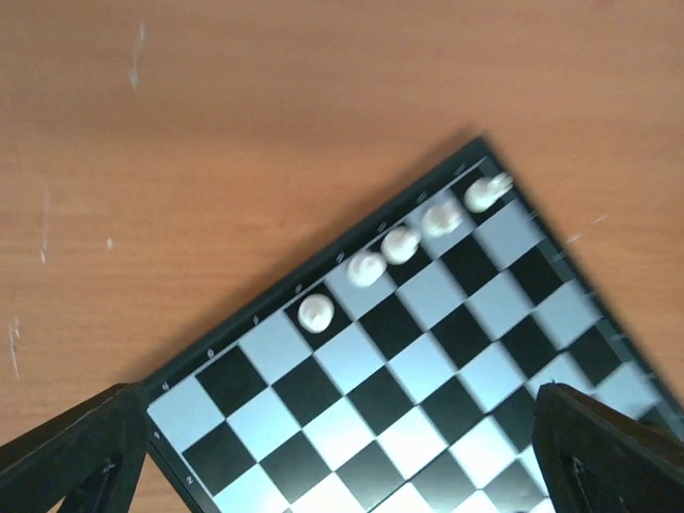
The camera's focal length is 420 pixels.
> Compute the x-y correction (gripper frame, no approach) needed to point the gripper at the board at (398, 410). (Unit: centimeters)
It's 3.5 centimeters right and 11.7 centimeters down in the gripper's frame.
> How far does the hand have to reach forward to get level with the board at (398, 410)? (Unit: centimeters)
About 11.7 centimeters.
